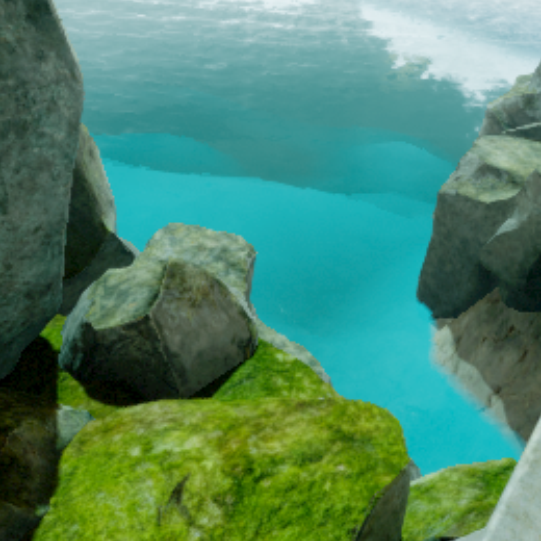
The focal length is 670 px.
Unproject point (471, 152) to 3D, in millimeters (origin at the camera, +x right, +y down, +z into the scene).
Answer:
(5125, -2972, 16319)

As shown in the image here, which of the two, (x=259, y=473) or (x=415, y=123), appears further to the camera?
(x=415, y=123)

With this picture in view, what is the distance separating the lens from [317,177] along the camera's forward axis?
111ft

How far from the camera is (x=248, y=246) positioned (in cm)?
945

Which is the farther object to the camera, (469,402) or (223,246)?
(469,402)

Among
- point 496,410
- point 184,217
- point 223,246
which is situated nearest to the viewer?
point 223,246

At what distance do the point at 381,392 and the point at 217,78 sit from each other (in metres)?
56.0

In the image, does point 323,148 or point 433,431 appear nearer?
point 433,431

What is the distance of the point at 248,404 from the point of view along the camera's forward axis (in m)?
6.66

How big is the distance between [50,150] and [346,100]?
57.5 metres

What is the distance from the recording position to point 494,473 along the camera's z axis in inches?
280

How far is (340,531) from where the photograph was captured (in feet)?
17.4

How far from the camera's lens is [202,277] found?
803cm

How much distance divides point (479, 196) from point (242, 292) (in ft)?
28.4

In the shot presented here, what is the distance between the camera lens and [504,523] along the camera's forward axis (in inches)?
196

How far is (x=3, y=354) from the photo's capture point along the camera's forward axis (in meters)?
7.52

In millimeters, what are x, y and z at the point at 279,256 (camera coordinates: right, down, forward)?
(507, -430, 23467)

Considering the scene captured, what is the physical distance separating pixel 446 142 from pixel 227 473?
57.0 metres

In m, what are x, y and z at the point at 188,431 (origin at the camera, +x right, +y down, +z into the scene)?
(-0.68, 1.47, 6.22)

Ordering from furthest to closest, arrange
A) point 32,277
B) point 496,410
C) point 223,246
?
point 496,410
point 223,246
point 32,277

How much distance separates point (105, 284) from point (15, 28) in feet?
9.44

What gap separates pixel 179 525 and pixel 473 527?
112 inches

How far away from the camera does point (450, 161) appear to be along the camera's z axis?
3731 cm
